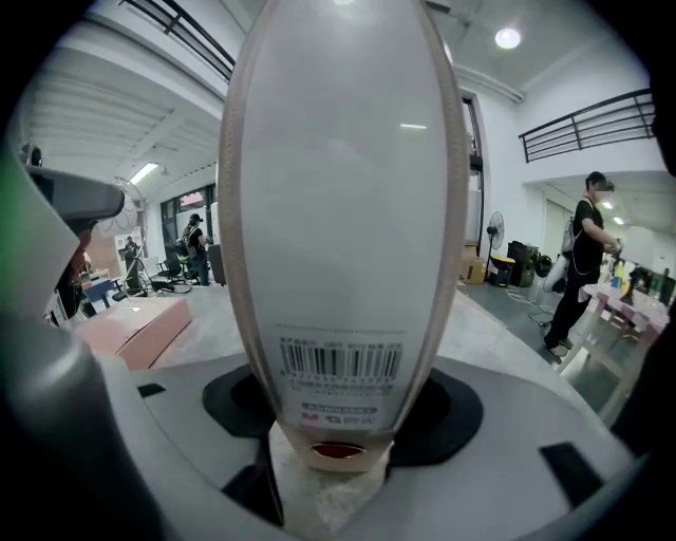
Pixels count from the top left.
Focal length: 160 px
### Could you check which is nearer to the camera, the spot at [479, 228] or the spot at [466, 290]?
The nearer one is the spot at [466, 290].

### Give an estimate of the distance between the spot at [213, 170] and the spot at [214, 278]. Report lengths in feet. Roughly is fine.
My estimate is 11 feet.

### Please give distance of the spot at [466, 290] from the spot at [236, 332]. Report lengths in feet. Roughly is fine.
Best guess: 10 feet.

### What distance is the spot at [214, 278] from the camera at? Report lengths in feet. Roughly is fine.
Estimated at 4 feet.

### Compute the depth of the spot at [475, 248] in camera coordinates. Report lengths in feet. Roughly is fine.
The spot at [475, 248] sits about 9 feet away.

